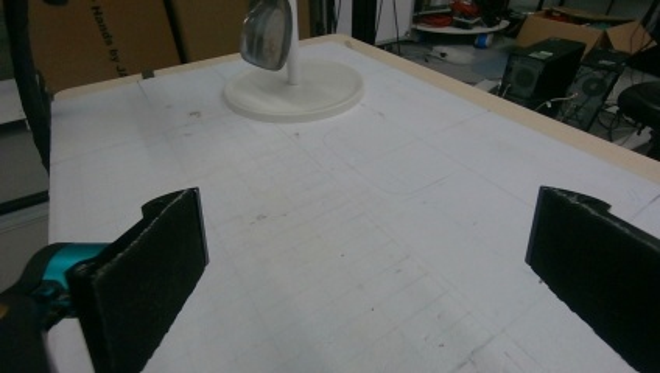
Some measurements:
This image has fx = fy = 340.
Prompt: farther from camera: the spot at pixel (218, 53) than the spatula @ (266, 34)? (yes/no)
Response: yes

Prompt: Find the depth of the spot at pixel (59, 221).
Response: 302 mm

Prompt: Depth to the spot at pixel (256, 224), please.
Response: 294 mm

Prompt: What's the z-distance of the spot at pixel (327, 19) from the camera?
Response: 2060 mm

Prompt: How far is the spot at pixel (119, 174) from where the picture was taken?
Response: 355 mm

